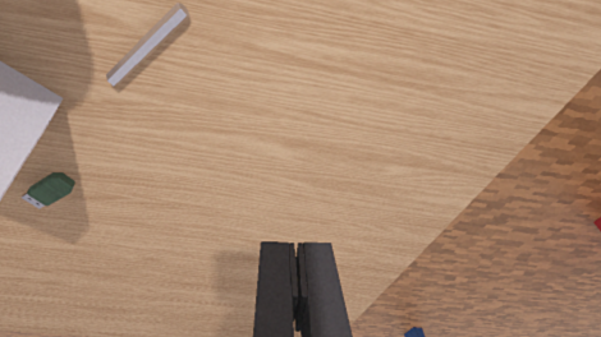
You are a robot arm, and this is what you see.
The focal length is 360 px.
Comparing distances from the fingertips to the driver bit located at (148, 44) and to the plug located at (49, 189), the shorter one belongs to the driver bit.
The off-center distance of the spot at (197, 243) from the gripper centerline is six centimetres to the left.
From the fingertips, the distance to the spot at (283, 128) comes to thirteen centimetres.
